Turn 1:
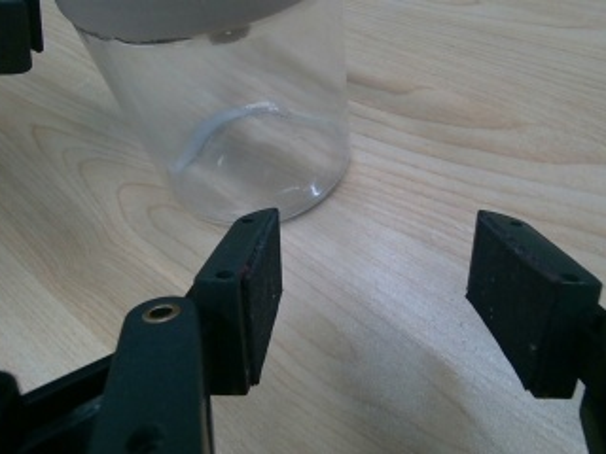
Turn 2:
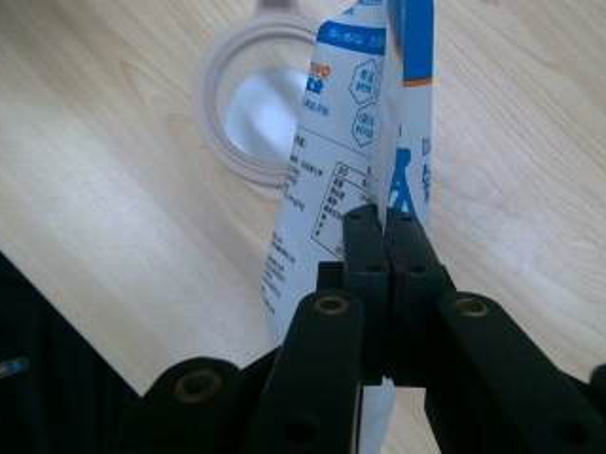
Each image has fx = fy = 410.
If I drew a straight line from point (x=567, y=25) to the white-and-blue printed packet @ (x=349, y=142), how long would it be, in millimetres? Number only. 251
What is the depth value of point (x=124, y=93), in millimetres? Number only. 284
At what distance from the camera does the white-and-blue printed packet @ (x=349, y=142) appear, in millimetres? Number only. 138
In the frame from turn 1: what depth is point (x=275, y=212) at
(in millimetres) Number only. 99
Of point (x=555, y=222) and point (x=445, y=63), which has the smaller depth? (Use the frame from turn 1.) point (x=555, y=222)
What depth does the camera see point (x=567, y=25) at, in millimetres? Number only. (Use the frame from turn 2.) 277
